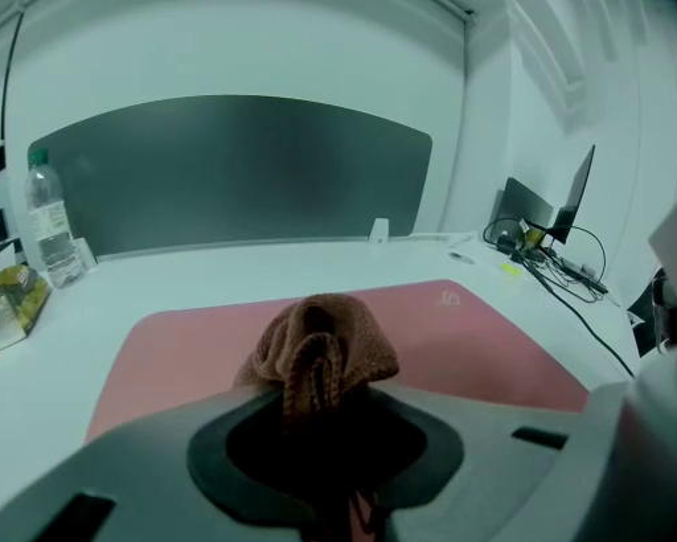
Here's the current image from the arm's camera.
In this picture, how far from the camera is the bunched brown cloth @ (323, 340)? Reply in plain English.
=> I'd say 0.084 m.
In this picture, how far from the camera is pixel (234, 258)? Reply in plain English.
=> I'd say 0.296 m.
In this picture, how far from the camera is pixel (388, 184)? Reply in plain English.
=> I'd say 0.392 m.
In this picture, how far from the camera is pixel (411, 295)? Reply in plain English.
=> I'd say 0.262 m.
